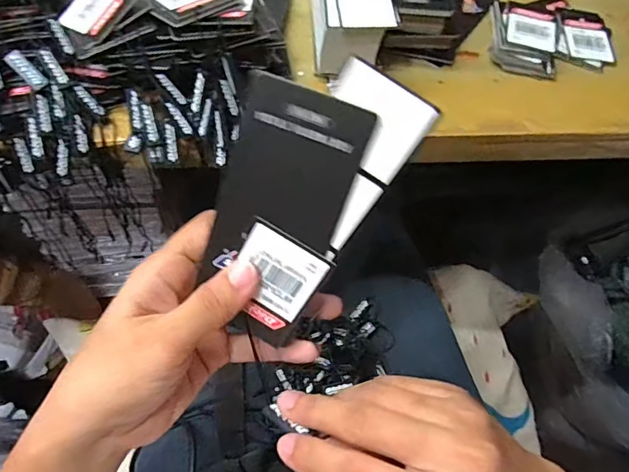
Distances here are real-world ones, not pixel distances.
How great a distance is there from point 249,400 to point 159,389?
0.230 metres

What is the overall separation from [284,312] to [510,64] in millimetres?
275

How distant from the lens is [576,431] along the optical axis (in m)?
0.834

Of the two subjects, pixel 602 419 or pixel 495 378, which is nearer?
pixel 495 378

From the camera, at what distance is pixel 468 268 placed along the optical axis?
1.991ft

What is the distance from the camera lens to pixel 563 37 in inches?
15.41

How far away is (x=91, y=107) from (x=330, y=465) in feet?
0.837

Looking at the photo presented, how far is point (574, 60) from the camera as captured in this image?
388 millimetres

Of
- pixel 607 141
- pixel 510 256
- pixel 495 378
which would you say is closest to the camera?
pixel 607 141

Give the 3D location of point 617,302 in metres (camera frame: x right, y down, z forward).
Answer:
(0.496, 0.112, 0.837)

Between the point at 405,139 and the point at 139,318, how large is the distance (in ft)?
0.407

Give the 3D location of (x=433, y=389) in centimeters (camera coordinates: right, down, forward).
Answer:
(5.0, 6.6, 20.7)

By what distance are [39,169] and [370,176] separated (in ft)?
0.761

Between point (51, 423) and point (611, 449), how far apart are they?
897mm

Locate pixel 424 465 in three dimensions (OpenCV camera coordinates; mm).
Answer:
(39, 85, 177)

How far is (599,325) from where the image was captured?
0.816m

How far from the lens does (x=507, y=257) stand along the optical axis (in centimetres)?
99.8

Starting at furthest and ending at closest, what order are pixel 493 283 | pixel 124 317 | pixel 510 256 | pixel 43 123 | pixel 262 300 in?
pixel 510 256 → pixel 493 283 → pixel 43 123 → pixel 262 300 → pixel 124 317

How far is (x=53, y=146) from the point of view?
29.3cm

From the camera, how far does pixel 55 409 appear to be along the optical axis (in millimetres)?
182

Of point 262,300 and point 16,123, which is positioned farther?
point 16,123

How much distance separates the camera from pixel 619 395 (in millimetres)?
785

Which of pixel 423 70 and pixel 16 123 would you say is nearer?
pixel 16 123
